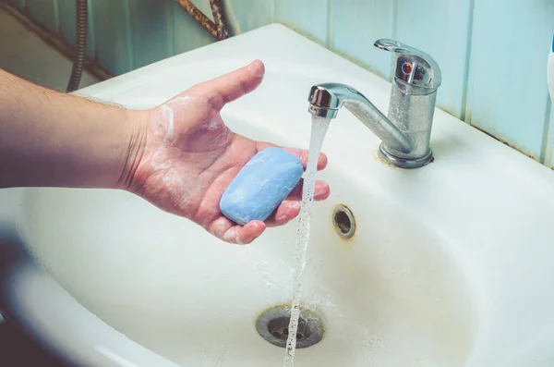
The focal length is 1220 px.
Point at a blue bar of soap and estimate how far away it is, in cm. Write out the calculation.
Pixel: (261, 186)
Edge pixels: (227, 217), (295, 155)
Size in the image = sqrt((295 - 227)**2 + (217 - 155)**2) = 92 px
True size ~ 8.7 cm
Depth = focal length * true size / size in the image = 1220 * 8.7 / 92 = 115.4 cm
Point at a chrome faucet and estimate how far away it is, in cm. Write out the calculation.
Pixel: (401, 106)
Edge pixels: (310, 91), (432, 114)
Size in the image = sqrt((432 - 310)**2 + (114 - 91)**2) = 124 px
True size ~ 11.9 cm
Depth = focal length * true size / size in the image = 1220 * 11.9 / 124 = 117.1 cm
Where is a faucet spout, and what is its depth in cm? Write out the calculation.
Pixel: (359, 109)
Edge pixels: (312, 87), (411, 143)
Size in the image = sqrt((411 - 312)**2 + (143 - 87)**2) = 114 px
True size ~ 10.4 cm
Depth = focal length * true size / size in the image = 1220 * 10.4 / 114 = 111.3 cm
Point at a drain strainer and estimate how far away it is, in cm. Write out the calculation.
Pixel: (281, 324)
Edge pixels: (256, 323), (323, 331)
Size in the image = sqrt((323 - 256)**2 + (331 - 323)**2) = 67 px
True size ~ 7.0 cm
Depth = focal length * true size / size in the image = 1220 * 7.0 / 67 = 127.5 cm
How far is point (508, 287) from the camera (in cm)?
106.7
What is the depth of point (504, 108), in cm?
122.4
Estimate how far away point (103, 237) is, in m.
1.254
